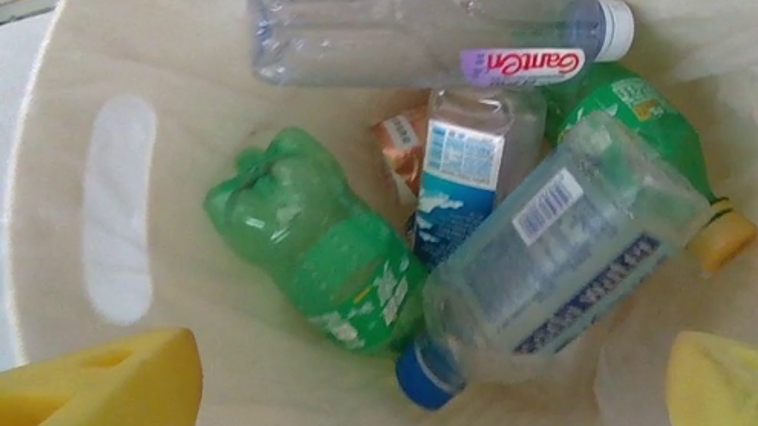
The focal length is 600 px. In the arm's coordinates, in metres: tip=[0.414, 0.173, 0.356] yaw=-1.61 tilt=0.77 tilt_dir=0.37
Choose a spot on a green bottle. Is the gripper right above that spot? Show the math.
Green bottle: pixel (314, 245)
Where the gripper would land: (575, 316)
Offset right in the picture ≈ -0.110 m
Offset up in the picture ≈ 0.029 m
Picture right, in the arm's axes = (cos(yaw), sin(yaw)) = (cos(-1.61), sin(-1.61)) = (-0.039, -0.999)
Picture up, in the arm's axes = (-sin(yaw), cos(yaw)) = (0.999, -0.039)
Move = offset right × picture right + offset up × picture up = -0.110 × (-0.039, -0.999) + 0.029 × (0.999, -0.039) = (0.033, 0.109) m
Target = tip + move = (0.414, 0.173) + (0.033, 0.109) = (0.447, 0.282) m
Distance to move = √(0.033² + 0.109²) = 0.114 m
Lined up (within 0.02 m)? 0.114 ≥ 0.02, so no
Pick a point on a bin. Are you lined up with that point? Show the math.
Bin: pixel (123, 8)
Where the gripper would land: (575, 316)
Offset right in the picture ≈ -0.145 m
Offset up in the picture ≈ 0.111 m
Picture right, in the arm's axes = (cos(yaw), sin(yaw)) = (cos(-1.61), sin(-1.61)) = (-0.039, -0.999)
Picture up, in the arm's axes = (-sin(yaw), cos(yaw)) = (0.999, -0.039)
Move = offset right × picture right + offset up × picture up = -0.145 × (-0.039, -0.999) + 0.111 × (0.999, -0.039) = (0.117, 0.141) m
Target = tip + move = (0.414, 0.173) + (0.117, 0.141) = (0.531, 0.314) m
Distance to move = √(0.117² + 0.141²) = 0.183 m
Lined up (within 0.02 m)? 0.183 ≥ 0.02, so no
